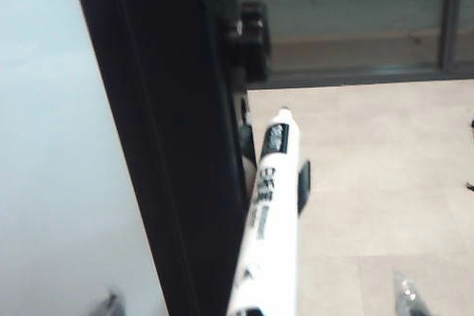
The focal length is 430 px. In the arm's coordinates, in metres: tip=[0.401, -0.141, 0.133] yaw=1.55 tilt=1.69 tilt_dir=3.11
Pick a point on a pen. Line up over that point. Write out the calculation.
Pen: pixel (273, 229)
Going straight down, the gripper lands at: (259, 300)
Offset right in the image ≈ 0.002 m
Offset up in the image ≈ 0.023 m
Image right, in the arm's axes = (cos(yaw), sin(yaw)) = (cos(1.55), sin(1.55)) = (0.021, 1.000)
Image up, in the arm's axes = (-sin(yaw), cos(yaw)) = (-1.000, 0.021)
Move = offset right * image right + offset up * image up = 0.002 * (0.021, 1.000) + 0.023 * (-1.000, 0.021) = (-0.023, 0.002) m
Goal = tip + move = (0.401, -0.141) + (-0.023, 0.002) = (0.378, -0.139) m
Distance to move = sqrt((-0.023)^2 + 0.002^2) = 0.023 m
Lined up already (within 0.02 m)? 0.023 >= 0.02, so no
